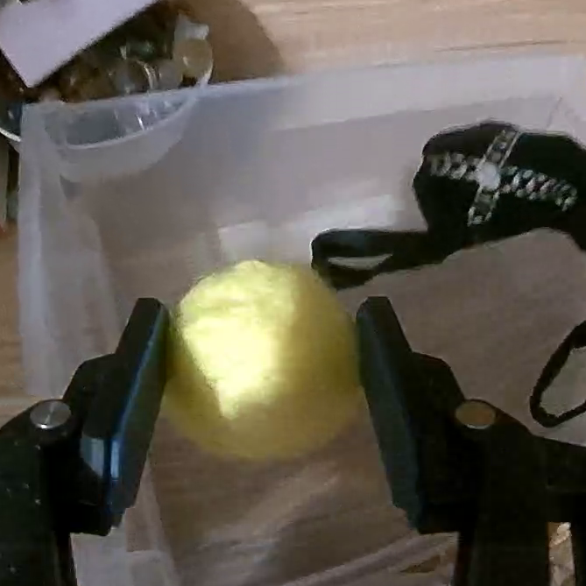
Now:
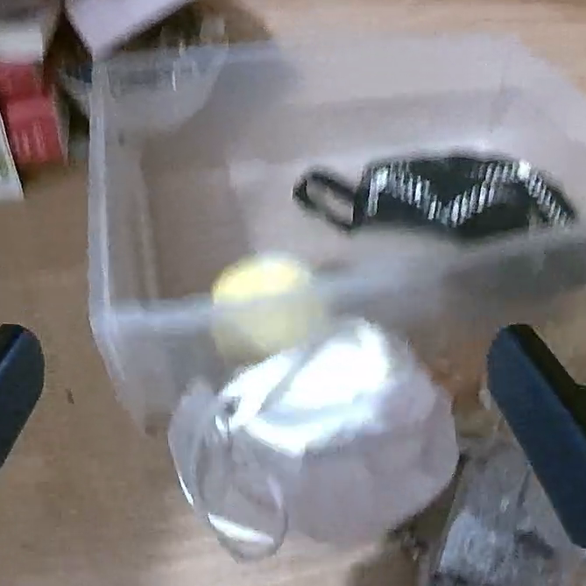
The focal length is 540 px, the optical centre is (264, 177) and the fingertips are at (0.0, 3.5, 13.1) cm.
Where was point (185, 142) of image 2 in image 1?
[156, 194]
